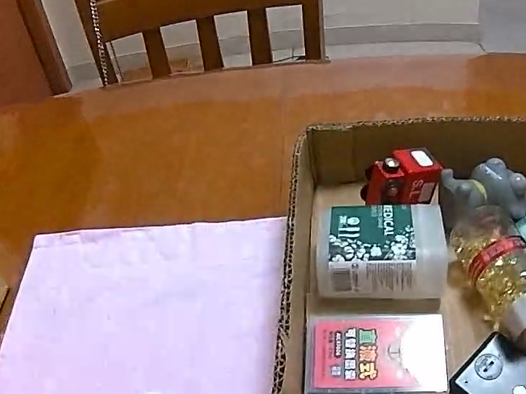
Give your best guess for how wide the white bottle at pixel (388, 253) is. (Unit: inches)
3.3 in
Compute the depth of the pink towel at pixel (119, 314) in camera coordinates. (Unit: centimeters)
39.3 cm
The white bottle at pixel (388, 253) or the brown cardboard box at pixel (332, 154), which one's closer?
The white bottle
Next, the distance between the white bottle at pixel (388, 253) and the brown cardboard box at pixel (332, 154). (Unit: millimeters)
124 mm
